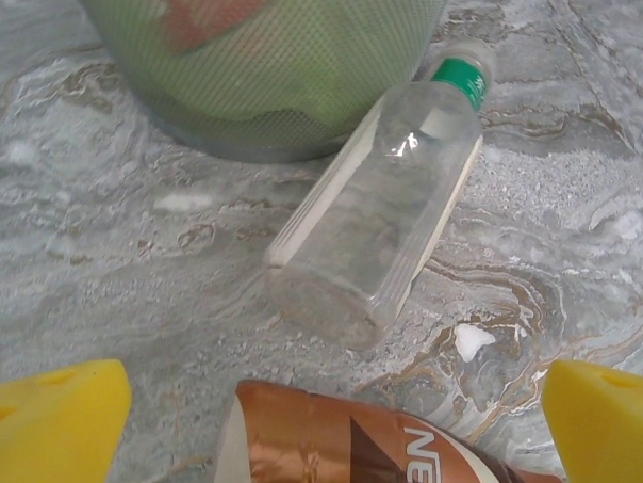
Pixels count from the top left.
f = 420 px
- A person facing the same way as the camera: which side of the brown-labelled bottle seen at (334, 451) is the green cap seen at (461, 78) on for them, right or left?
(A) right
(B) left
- (A)
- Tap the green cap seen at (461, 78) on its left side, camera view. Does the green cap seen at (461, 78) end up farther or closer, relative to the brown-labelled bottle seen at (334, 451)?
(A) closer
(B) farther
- (B)
